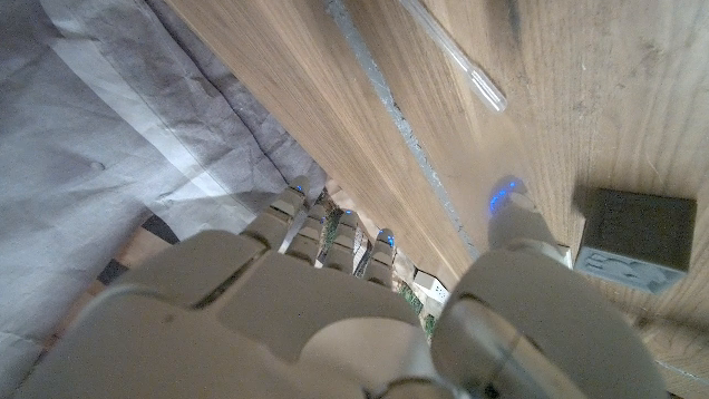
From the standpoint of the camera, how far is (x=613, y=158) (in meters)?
0.183

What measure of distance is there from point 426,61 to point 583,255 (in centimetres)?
20.1

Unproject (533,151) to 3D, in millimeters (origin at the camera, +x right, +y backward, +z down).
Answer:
(157, -215, -39)

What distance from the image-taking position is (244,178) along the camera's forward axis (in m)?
0.448

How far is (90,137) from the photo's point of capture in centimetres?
30.2

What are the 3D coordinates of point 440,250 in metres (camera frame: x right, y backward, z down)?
(0.200, -0.565, 0.109)

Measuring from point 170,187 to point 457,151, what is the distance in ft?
1.327

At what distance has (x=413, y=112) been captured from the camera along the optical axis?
0.255 m

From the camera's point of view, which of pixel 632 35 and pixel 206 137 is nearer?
pixel 632 35

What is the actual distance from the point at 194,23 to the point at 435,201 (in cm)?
40.5

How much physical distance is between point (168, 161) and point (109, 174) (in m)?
0.064

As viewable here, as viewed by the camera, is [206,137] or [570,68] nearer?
[570,68]

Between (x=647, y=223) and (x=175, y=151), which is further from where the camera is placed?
(x=175, y=151)

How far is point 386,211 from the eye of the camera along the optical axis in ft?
1.784

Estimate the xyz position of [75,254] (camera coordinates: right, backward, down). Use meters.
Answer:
(-0.357, -0.322, 0.066)

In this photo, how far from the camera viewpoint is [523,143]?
0.706 feet

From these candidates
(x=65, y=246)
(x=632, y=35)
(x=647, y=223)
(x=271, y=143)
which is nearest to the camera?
(x=632, y=35)

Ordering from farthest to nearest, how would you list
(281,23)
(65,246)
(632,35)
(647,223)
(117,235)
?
(117,235)
(65,246)
(281,23)
(647,223)
(632,35)

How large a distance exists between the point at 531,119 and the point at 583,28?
0.066 meters

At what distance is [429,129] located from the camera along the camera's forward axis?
263 mm

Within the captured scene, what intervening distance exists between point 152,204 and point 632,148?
20.84 inches

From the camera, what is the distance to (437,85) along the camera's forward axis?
8.44 inches

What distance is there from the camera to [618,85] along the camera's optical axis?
0.147m
